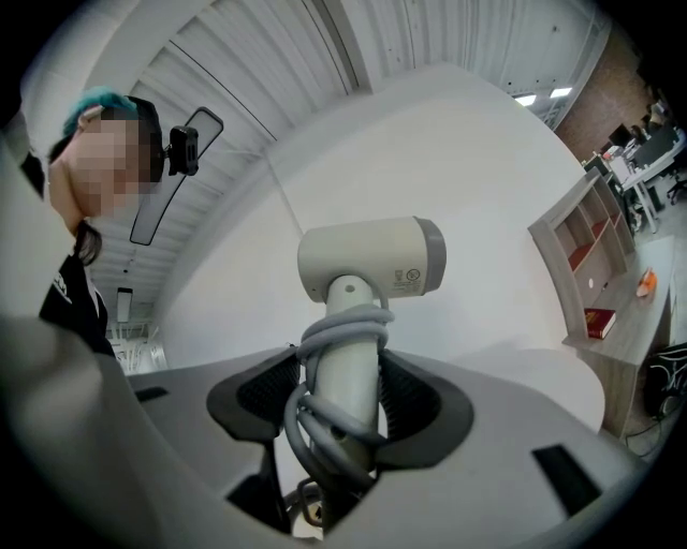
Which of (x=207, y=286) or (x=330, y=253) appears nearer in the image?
(x=330, y=253)

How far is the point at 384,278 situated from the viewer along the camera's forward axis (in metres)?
0.11

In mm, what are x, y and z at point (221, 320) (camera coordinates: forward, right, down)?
(1050, -925, 375)

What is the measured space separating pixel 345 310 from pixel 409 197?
788mm

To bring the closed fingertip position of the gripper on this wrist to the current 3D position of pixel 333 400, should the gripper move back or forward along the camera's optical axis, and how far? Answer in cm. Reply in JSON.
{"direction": "back", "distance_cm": 4.2}

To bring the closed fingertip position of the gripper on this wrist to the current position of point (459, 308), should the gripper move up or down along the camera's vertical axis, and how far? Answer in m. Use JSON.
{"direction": "down", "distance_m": 0.104}

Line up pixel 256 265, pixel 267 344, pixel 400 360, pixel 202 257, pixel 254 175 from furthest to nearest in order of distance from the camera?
pixel 202 257 > pixel 254 175 > pixel 256 265 > pixel 267 344 > pixel 400 360

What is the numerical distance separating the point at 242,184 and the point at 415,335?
5.346 feet

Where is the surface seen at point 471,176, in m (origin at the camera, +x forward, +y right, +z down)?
(0.613, 0.644, -0.474)

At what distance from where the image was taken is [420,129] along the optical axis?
71.9 centimetres

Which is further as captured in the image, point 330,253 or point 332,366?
point 330,253

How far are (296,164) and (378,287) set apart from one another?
1.18 metres

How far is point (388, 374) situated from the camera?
0.08 metres

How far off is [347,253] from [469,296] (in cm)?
72.3

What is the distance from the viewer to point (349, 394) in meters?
0.07

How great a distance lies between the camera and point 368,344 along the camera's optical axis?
0.277 ft

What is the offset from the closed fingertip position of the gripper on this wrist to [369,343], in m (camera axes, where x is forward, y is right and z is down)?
(-0.021, 0.022, -0.013)

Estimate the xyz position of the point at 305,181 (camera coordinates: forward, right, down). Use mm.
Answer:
(922, -231, -557)

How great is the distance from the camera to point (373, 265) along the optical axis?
4.25 inches

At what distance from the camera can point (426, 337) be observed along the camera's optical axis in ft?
2.04

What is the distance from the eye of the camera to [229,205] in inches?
46.37

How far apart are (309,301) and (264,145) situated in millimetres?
1357

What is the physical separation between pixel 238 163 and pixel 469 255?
5.807ft

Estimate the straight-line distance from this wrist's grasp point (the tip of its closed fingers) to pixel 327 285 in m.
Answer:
0.04

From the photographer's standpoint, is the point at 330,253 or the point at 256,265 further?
the point at 256,265

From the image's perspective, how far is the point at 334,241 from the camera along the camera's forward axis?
0.371 feet

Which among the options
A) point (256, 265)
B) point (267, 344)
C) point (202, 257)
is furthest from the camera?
point (202, 257)
